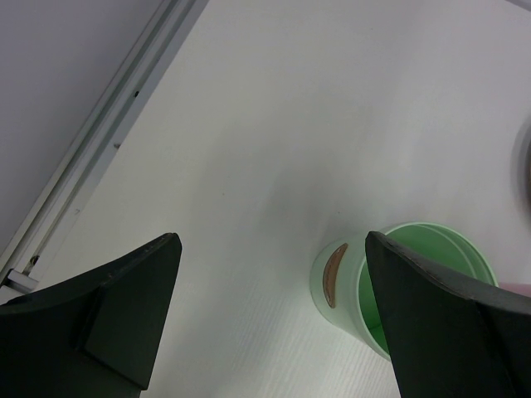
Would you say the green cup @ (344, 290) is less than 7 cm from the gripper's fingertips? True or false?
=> false
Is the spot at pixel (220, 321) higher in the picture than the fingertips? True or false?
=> false
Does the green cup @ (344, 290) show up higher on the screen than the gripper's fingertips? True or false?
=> false
